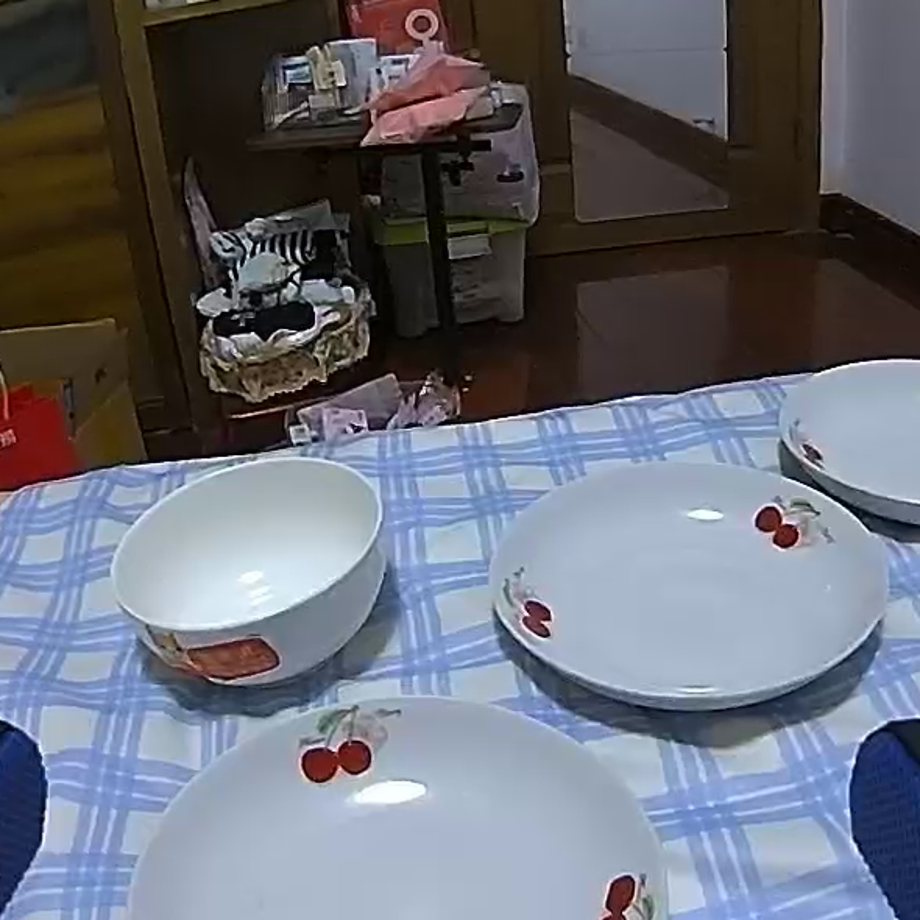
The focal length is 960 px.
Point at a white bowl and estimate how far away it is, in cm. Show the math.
Location: (250, 571)
Endpoints: (136, 624), (381, 522)
Size in the image = sqrt((381 - 136)^2 + (624 - 522)^2) = 265 px
Actual size ≈ 12.9 cm
Distance = focal length * actual size / size in the image = 960 * 12.9 / 265 = 46.7 cm
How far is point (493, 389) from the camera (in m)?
1.64
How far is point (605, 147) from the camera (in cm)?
218.9
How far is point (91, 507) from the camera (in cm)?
58.1
